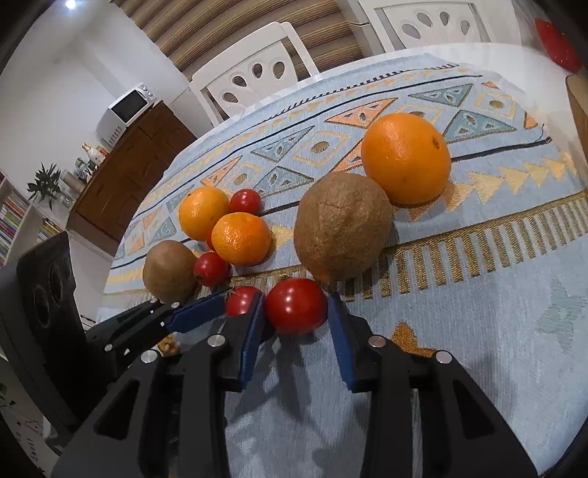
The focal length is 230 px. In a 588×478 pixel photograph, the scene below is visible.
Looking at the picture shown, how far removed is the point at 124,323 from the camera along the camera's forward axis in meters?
0.122

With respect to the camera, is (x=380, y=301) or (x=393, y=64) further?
(x=393, y=64)

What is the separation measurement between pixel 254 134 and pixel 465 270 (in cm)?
30.2

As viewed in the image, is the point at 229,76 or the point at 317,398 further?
the point at 229,76

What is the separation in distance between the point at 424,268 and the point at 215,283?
5.94 inches

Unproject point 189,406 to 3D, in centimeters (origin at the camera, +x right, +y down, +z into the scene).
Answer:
(-2.9, 4.6, 4.6)

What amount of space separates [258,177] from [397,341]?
0.673 ft

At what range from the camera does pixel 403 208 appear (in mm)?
136

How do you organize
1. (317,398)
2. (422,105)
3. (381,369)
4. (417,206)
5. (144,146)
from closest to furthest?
(381,369)
(317,398)
(417,206)
(422,105)
(144,146)

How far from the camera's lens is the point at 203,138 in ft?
1.770

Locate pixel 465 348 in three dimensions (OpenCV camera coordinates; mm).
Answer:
(84, 52, 78)

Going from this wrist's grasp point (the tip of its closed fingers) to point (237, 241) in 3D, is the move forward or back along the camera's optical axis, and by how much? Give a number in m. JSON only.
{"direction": "forward", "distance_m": 0.025}

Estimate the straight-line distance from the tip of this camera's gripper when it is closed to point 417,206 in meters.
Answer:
0.099

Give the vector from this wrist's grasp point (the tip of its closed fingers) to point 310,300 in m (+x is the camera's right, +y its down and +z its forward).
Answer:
(0.007, -0.007, -0.017)

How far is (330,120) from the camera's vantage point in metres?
0.223

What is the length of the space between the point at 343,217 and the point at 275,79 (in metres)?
0.610

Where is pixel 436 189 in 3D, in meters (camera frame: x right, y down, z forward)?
(0.083, -0.031, 0.111)

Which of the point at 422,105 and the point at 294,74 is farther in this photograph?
the point at 294,74

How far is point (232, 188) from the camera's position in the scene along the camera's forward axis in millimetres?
254

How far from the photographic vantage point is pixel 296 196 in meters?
0.193

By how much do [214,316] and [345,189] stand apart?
0.410 feet

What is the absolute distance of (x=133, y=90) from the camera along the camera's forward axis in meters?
1.101

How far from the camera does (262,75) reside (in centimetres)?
51.3

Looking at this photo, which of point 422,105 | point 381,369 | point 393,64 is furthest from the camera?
point 393,64

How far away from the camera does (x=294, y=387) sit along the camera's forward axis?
11.2 centimetres

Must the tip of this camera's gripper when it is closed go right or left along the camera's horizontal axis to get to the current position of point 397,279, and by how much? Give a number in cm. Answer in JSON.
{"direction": "right", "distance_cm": 5.7}

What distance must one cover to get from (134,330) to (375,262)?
0.163 m
